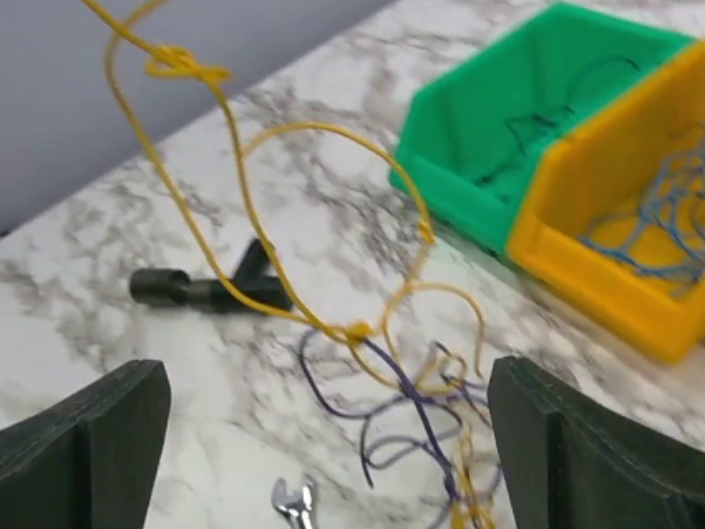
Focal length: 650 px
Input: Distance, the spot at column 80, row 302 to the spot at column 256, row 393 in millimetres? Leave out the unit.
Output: 204
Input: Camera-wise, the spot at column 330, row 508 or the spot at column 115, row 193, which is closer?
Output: spot at column 330, row 508
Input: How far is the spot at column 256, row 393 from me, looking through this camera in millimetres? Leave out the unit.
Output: 411
